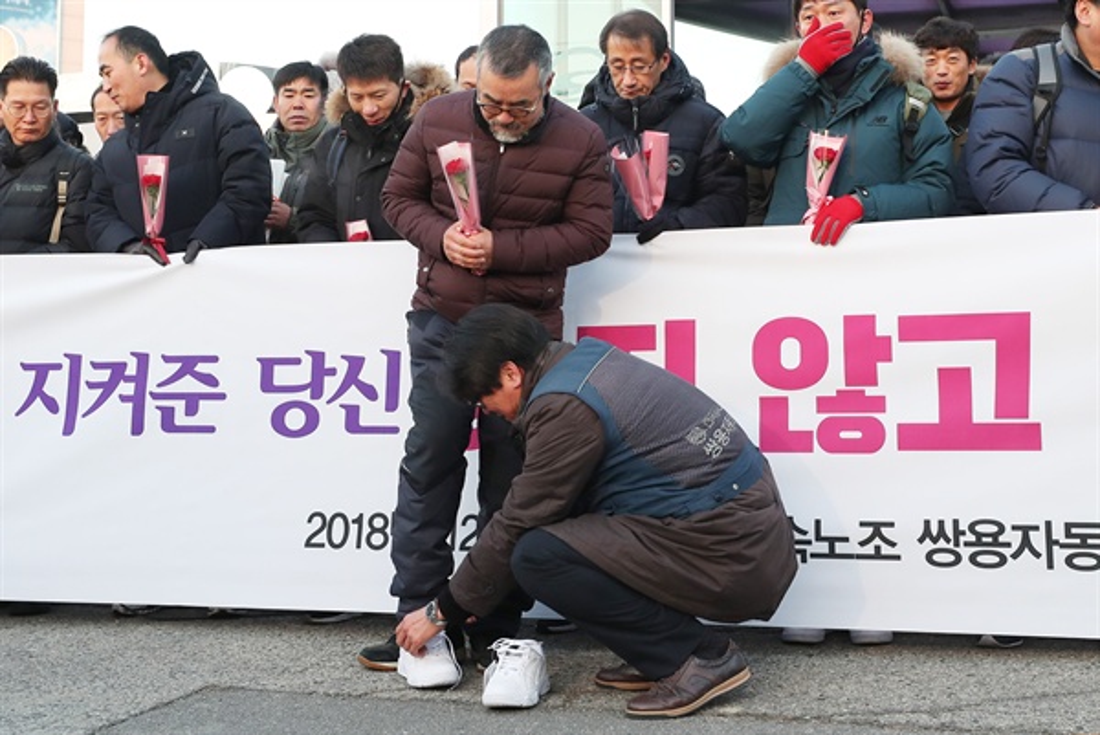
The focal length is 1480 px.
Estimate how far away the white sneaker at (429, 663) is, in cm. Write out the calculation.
Edges: (396, 669), (462, 669)
Real size parallel to the image plane ≈ 18.8 cm
Size in pixels = 462 - 396 = 66 px
Distance from the camera = focal length × real size / size in pixels = 1480 × 18.8 / 66 = 421.6 cm
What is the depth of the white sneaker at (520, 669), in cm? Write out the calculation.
Edges: (515, 639), (515, 708)
Real size parallel to the image plane ≈ 19.0 cm
Size in pixels = 708 - 639 = 69 px
Distance from the camera = focal length × real size / size in pixels = 1480 × 19.0 / 69 = 407.5 cm
